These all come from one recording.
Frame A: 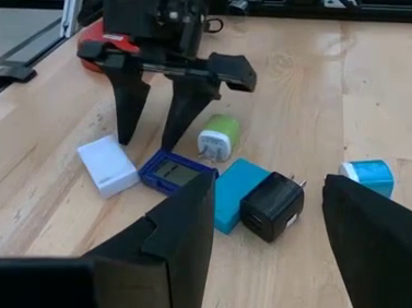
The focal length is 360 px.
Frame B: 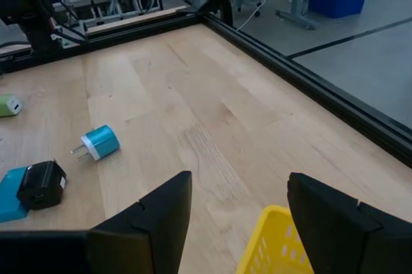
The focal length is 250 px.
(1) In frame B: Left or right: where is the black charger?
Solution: Left
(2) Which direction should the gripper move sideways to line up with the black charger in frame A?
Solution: Right
